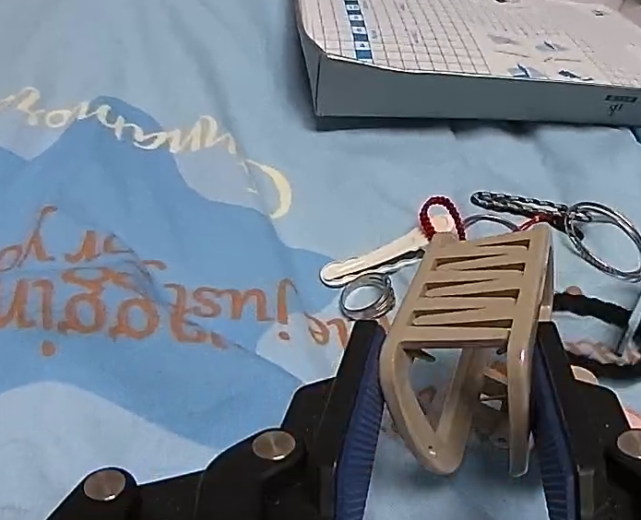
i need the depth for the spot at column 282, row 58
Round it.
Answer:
0.33 m.
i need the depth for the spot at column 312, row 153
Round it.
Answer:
0.28 m.
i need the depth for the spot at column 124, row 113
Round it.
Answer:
0.26 m.
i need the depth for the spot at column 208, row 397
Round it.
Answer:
0.15 m.
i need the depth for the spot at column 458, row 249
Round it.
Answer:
0.14 m.
